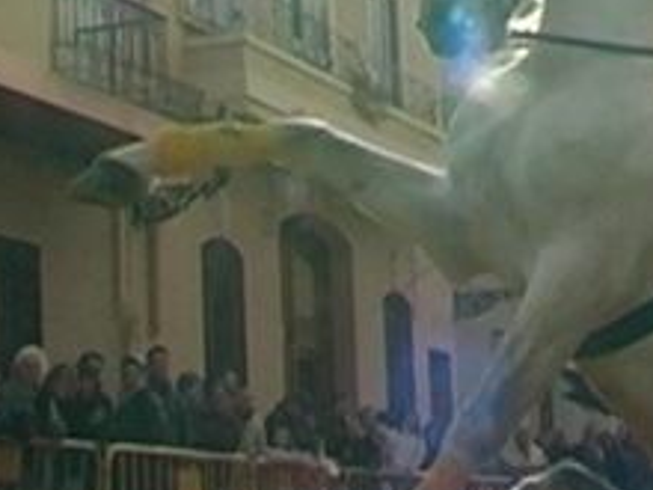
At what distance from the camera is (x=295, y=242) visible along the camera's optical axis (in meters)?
26.6

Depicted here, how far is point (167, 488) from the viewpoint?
14.6 meters

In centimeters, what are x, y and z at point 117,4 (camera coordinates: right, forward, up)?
(-201, 2157, 231)

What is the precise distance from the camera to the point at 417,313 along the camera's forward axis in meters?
29.7

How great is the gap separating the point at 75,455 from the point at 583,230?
7.98 metres

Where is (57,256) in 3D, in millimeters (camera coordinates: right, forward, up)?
(-2510, 21115, -108)

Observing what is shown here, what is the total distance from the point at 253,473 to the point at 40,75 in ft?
17.2

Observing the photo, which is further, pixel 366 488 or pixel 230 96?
pixel 230 96

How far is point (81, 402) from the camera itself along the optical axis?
14.3 metres

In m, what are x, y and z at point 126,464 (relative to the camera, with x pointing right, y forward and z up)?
(-1.27, 14.30, -1.39)

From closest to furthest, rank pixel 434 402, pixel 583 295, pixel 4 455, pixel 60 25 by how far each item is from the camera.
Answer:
pixel 583 295
pixel 4 455
pixel 60 25
pixel 434 402

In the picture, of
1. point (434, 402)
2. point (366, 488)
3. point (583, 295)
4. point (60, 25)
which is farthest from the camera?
point (434, 402)

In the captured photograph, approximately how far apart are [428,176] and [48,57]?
13.4 metres

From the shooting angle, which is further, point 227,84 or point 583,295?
point 227,84

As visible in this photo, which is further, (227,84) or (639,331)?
(227,84)

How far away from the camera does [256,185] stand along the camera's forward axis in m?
25.1

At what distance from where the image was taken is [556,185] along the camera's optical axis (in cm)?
636

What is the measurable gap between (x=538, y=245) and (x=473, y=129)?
483 millimetres

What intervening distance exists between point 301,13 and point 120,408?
40.0ft

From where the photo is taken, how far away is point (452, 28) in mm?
6659

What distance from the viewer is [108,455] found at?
13914mm

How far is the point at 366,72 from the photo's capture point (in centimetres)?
2727

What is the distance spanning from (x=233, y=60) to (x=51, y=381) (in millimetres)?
9276
